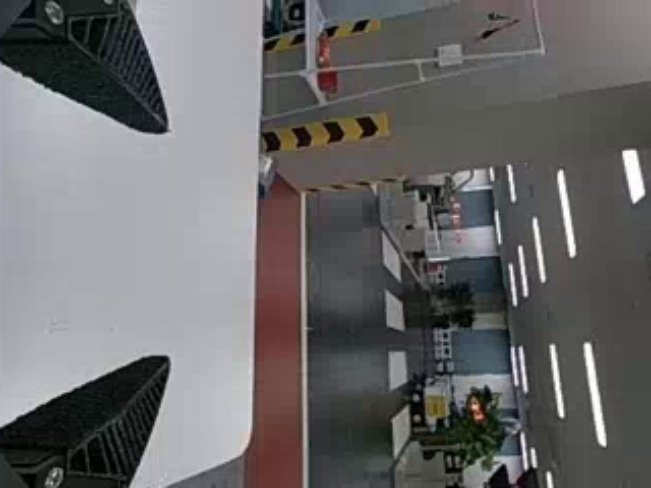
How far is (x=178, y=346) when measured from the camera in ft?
1.542

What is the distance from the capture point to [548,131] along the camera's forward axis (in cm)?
241.4

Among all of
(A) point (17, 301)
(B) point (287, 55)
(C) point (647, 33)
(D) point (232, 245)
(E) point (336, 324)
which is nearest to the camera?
(A) point (17, 301)

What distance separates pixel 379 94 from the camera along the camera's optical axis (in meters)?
2.409

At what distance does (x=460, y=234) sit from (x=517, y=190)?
8.674ft

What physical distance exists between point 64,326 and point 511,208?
1080.7cm

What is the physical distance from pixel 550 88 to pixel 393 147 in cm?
87.6

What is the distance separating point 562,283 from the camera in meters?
6.783

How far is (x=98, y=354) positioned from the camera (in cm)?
36.9

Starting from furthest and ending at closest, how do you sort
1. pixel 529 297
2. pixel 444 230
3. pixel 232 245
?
1. pixel 444 230
2. pixel 529 297
3. pixel 232 245

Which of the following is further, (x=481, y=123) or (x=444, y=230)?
(x=444, y=230)

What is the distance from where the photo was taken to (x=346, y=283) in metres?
4.590

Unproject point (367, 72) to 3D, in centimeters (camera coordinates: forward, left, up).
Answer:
(246.8, -23.8, 96.8)

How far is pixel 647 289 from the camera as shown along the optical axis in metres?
3.693

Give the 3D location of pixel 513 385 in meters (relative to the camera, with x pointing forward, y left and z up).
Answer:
(11.182, -4.874, -3.659)

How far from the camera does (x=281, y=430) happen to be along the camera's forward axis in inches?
107.83

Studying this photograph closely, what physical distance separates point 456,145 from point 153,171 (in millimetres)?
2386

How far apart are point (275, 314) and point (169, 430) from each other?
240.9cm

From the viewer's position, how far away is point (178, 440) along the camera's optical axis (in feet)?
1.510

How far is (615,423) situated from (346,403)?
3194 millimetres

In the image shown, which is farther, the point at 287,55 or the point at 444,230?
the point at 444,230

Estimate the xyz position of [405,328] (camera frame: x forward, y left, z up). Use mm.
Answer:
(8665, -1596, -1666)

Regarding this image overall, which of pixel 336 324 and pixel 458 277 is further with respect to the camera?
pixel 458 277
